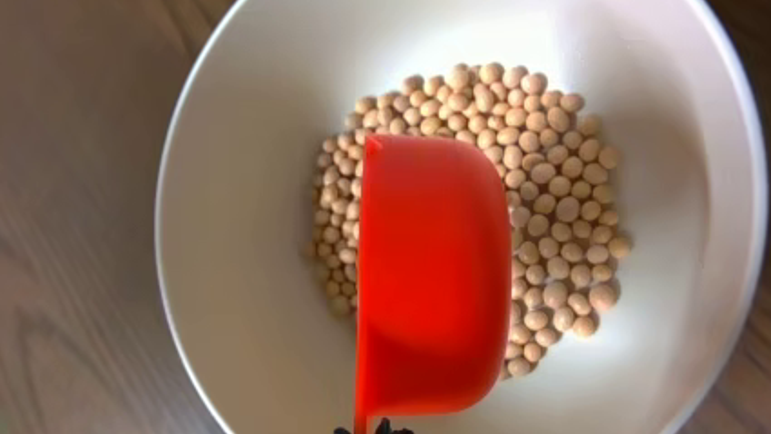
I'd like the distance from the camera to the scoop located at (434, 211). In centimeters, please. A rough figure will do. Looks like 10cm.
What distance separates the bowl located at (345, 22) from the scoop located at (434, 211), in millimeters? I get 121mm.
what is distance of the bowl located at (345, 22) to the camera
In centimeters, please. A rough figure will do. Maybe 19cm.
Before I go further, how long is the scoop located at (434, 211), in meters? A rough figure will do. Roughly 0.05m.
